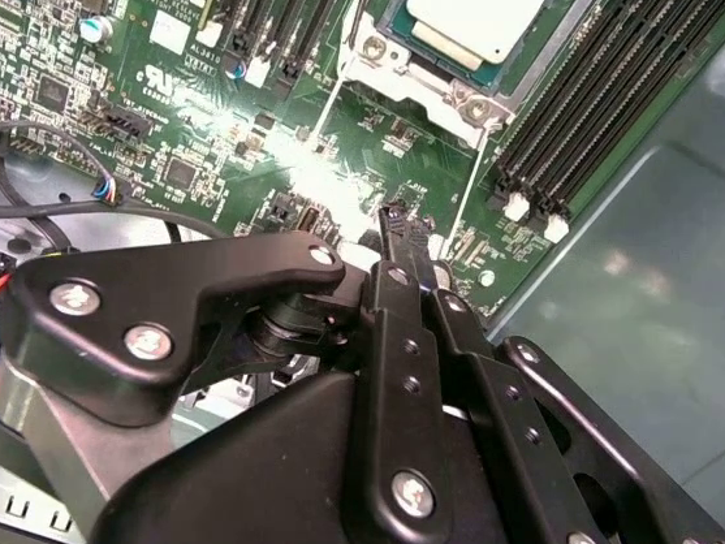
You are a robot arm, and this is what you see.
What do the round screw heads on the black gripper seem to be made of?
Shiny metal
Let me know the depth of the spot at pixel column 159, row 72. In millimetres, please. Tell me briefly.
About 202 millimeters.
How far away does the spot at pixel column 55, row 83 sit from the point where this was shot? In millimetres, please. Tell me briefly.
Looks like 205 millimeters.
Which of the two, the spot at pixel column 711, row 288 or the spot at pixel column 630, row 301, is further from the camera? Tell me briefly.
The spot at pixel column 630, row 301.
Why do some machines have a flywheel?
A flywheel stores rotational energy and helps keep a machine's speed steady.
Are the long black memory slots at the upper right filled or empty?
The slots look empty, with no memory sticks in them.
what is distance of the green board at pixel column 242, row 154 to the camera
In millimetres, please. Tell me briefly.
Somewhere near 218 millimeters.
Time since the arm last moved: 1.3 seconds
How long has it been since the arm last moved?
It has been 1.3 seconds since the arm last moved.
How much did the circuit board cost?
I can't tell the board's price from the photo.
